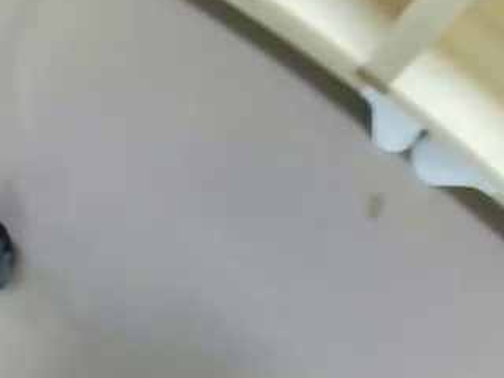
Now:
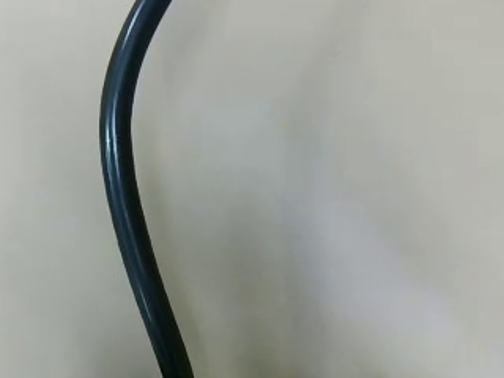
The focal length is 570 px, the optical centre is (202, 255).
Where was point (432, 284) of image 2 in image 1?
[63, 103]
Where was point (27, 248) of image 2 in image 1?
out of view
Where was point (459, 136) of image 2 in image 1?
[69, 45]
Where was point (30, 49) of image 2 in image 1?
out of view
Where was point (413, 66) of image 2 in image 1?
[48, 24]
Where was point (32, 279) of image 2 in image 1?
out of view
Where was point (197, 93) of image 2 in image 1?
out of view
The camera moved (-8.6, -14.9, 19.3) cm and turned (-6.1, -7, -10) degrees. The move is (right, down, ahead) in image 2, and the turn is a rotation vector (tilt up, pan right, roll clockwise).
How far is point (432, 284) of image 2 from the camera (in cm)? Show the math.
Same point in image 1: (63, 103)
Lens distortion: too large to triangulate
Estimated depth ~ 14.2 cm
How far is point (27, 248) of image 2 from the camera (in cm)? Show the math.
Same point in image 1: out of view, so can't triangulate
Estimated depth ~ 14.9 cm
